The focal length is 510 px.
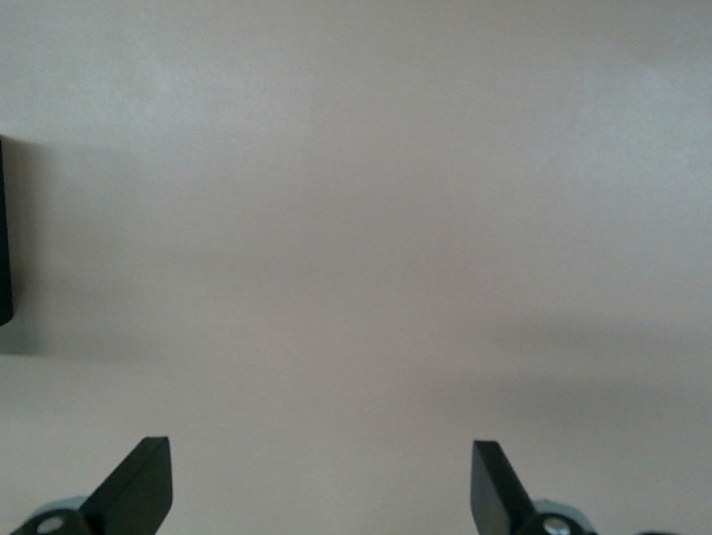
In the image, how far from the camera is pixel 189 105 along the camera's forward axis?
1.841ft

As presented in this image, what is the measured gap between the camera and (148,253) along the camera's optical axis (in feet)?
1.940

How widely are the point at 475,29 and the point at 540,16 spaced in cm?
6.9

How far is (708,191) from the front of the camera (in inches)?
21.89

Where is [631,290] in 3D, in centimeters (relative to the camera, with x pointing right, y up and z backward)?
(31.5, -2.6, -57.8)

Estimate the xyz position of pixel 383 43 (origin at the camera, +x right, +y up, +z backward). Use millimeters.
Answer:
(29, 239, -543)

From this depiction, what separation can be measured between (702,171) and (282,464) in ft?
1.933

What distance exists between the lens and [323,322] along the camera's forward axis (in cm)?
59.8

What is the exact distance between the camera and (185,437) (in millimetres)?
628

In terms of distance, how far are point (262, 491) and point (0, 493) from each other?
33.6 cm

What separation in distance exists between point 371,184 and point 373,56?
0.136 metres

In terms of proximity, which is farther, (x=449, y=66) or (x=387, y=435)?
(x=387, y=435)

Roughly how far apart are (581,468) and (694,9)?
0.526 meters

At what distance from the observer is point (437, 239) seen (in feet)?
1.890

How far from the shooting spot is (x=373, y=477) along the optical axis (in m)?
0.628

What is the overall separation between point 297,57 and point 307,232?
18.9cm

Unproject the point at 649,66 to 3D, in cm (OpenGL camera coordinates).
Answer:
(31.2, 21.3, -53.7)

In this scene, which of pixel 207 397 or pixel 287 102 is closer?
pixel 287 102

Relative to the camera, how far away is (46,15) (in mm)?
551

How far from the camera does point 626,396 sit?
59.9 cm

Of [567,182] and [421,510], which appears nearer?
[567,182]
